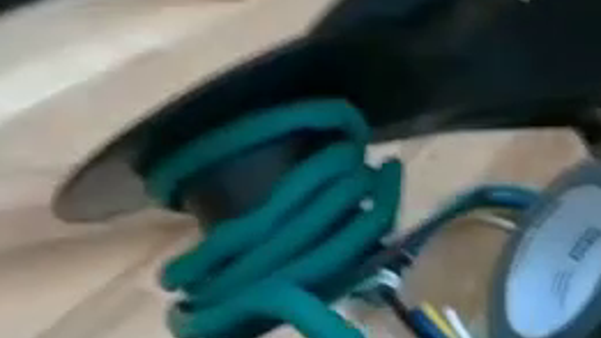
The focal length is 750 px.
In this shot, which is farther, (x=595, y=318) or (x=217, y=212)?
(x=595, y=318)

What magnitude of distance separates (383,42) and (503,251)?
11.08 inches

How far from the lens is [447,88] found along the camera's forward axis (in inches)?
5.45

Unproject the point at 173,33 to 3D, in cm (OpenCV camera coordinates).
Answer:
(-7.0, -7.3, 42.1)

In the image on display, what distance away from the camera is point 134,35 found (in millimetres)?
405

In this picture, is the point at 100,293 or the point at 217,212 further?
the point at 100,293

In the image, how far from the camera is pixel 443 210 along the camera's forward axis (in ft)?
1.300

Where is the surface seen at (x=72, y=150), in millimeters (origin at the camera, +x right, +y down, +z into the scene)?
(-102, -8, 333)

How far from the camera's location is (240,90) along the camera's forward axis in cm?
12.1

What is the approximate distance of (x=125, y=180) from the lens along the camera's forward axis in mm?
128

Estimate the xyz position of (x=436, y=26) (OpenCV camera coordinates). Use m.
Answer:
(0.025, -0.026, 0.143)

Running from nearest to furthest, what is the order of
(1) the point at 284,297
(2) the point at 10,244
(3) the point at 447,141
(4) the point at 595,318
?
(1) the point at 284,297 → (2) the point at 10,244 → (4) the point at 595,318 → (3) the point at 447,141

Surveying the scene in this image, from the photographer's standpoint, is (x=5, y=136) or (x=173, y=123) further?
(x=5, y=136)

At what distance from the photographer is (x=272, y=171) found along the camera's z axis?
122mm

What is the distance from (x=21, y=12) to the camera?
1.242ft

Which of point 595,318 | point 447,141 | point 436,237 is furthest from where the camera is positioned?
point 447,141

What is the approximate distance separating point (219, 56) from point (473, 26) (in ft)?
0.983

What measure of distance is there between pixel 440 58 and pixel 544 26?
0.72 inches

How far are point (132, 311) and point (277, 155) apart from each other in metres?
0.189

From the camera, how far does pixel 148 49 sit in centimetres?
40.3

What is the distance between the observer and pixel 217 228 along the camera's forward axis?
121 millimetres

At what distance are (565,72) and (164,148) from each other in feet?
0.224
